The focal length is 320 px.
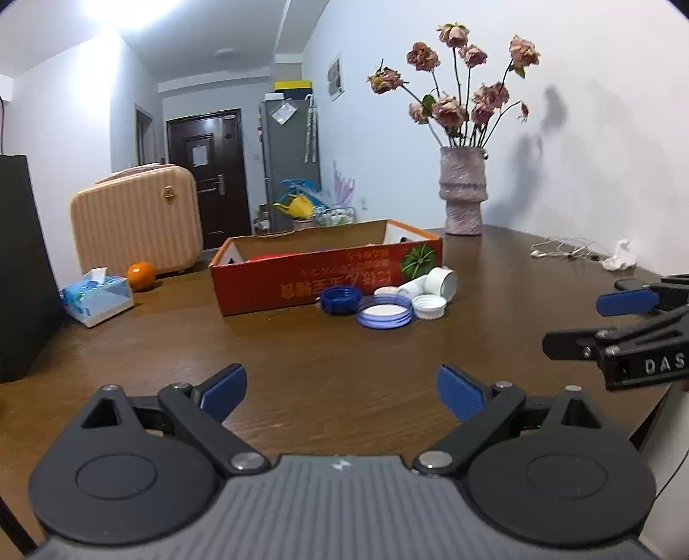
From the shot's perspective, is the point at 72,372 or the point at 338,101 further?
the point at 338,101

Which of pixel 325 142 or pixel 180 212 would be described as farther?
pixel 325 142

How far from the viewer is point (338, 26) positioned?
6.323 feet

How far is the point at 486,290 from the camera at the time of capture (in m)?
0.443

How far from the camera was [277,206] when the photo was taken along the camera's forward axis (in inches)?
117.67

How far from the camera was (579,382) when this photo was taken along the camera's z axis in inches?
8.54

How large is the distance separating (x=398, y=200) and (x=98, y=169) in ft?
8.308

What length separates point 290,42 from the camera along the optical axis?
2.848 m

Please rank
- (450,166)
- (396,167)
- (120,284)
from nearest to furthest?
1. (120,284)
2. (450,166)
3. (396,167)

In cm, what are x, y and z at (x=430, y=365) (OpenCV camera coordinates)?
(8.0, 7.2, 28.0)

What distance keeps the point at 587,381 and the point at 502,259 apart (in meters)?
0.406

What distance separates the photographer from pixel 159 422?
3.07 inches

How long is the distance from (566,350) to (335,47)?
2.785 metres

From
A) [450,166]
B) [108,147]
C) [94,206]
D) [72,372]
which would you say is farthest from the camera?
[108,147]

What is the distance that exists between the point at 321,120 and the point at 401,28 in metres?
1.761

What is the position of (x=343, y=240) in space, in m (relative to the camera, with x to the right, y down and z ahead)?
(0.001, -0.094, 0.648)

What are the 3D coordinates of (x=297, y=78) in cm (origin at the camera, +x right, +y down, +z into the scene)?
(-55.4, -255.0, 331.6)

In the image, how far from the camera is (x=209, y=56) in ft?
10.029

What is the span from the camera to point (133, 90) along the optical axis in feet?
8.175

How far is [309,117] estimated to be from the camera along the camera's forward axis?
2984mm

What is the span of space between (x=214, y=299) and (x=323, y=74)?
2.814m

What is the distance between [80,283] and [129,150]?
3.104 metres

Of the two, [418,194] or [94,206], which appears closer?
[94,206]
